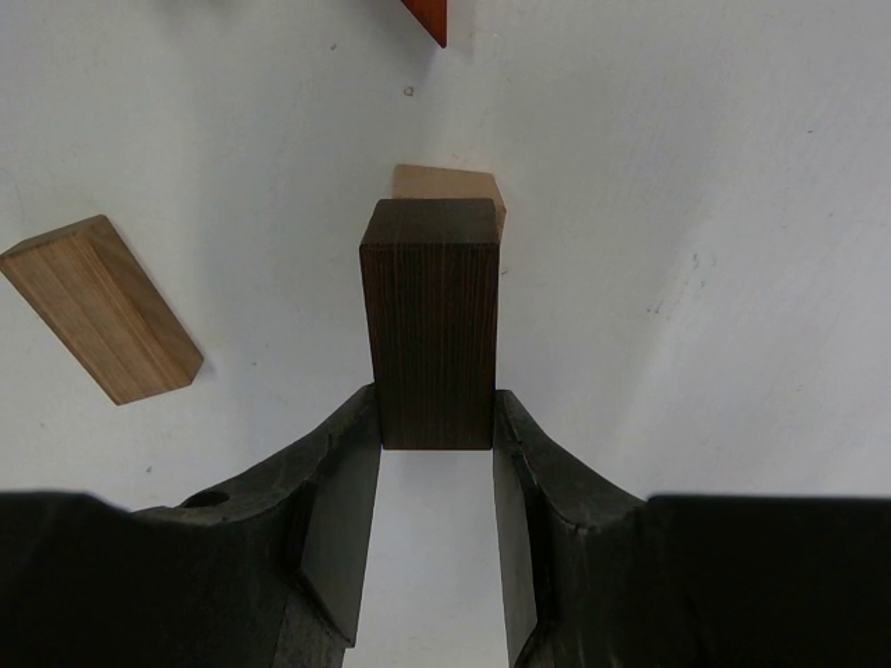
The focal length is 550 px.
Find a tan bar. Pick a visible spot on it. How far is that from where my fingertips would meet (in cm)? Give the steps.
Where the fingertips would meet: pixel (437, 399), depth ~ 14.9 cm
Tan bar: pixel (100, 309), depth ~ 16.7 cm
Forward = object depth - fingertip depth = 16.7 - 14.9 = 1.8 cm
Right of the fingertips ~ -10.5 cm
Down from the fingertips ~ -2.5 cm
Distance = sqrt(forward**2 + right**2 + down**2) = sqrt(1.8**2 + (-10.5)**2 + (-2.5)**2) = 10.9 cm
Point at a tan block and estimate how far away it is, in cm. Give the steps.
Position in the image: (450, 187)
Edges: (394, 171), (505, 205)
Size in the image = sqrt((505 - 394)**2 + (205 - 171)**2) = 116 px
True size ~ 3.4 cm
Distance = focal length * true size / size in the image = 550 * 3.4 / 116 = 16.1 cm
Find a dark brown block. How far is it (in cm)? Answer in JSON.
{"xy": [429, 317], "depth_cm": 12.7}
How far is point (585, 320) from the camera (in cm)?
19.8
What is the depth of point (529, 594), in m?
0.070
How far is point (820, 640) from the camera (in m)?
0.028
